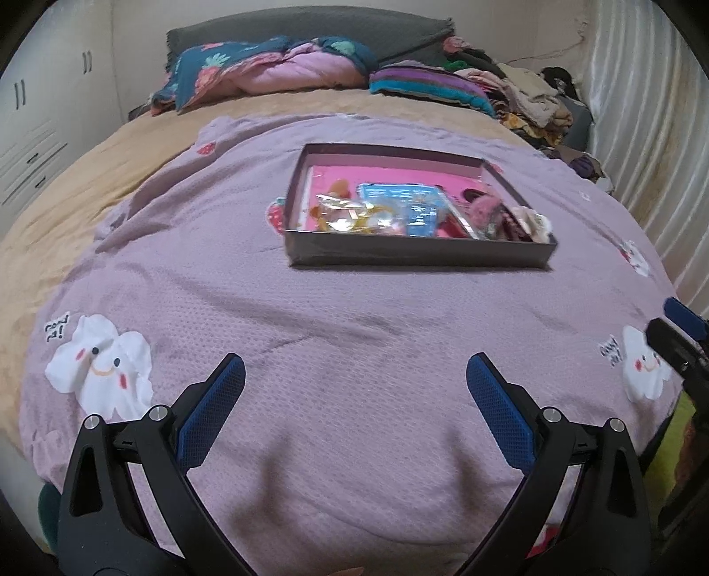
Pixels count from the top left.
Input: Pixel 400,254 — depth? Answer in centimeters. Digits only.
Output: 24.6
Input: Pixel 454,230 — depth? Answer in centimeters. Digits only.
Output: 30.5
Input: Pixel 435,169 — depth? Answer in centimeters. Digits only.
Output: 41.0
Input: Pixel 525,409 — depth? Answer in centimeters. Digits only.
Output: 6.7
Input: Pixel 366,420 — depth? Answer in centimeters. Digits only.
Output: 15.8
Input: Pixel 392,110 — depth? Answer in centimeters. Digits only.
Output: 75.5
